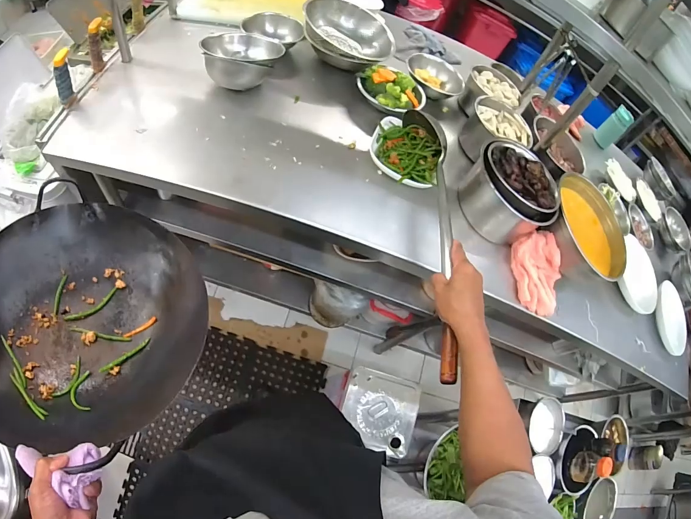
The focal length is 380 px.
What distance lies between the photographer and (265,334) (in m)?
1.326

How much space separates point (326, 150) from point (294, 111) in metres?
0.116

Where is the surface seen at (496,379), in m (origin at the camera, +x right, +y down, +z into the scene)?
(0.199, 0.144, 0.435)

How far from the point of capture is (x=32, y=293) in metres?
0.482

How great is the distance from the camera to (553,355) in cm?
108.1

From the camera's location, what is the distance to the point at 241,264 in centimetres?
121.0

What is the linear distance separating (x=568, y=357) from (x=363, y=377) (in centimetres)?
70.8

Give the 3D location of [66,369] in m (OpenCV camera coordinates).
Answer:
(-0.426, 0.165, 0.441)

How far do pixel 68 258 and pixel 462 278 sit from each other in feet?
2.166

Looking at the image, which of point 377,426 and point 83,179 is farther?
point 377,426

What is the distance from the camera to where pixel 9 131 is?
2.198ft

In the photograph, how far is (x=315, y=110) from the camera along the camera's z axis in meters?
0.750

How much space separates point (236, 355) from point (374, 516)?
1146mm

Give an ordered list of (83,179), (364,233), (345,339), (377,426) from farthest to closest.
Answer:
1. (345,339)
2. (377,426)
3. (83,179)
4. (364,233)

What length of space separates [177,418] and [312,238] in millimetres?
801

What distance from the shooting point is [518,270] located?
69.4 centimetres

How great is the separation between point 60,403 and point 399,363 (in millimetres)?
1215

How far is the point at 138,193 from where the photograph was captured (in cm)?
87.4

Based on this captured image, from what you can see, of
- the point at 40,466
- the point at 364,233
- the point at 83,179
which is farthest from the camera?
the point at 83,179

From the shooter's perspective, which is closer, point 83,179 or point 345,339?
point 83,179

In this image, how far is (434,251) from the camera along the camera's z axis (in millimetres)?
692

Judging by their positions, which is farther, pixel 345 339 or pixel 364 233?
pixel 345 339

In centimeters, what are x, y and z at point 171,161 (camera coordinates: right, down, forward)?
(-31.2, -18.9, 62.3)
